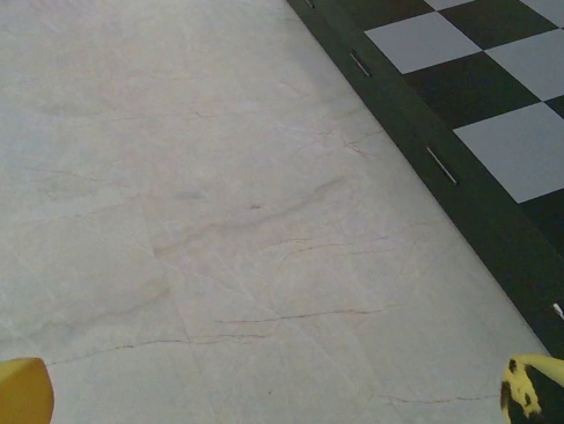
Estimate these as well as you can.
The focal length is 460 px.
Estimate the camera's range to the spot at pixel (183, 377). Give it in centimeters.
Approximately 16.7 centimeters.
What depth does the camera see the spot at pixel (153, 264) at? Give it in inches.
I'd estimate 7.8 inches.
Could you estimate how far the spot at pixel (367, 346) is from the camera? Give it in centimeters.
That's 16.9 centimeters.
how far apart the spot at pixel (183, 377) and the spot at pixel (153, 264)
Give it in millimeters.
Close to 53 millimeters.
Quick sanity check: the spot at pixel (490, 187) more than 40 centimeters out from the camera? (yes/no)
No
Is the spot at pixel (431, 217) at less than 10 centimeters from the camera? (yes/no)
No
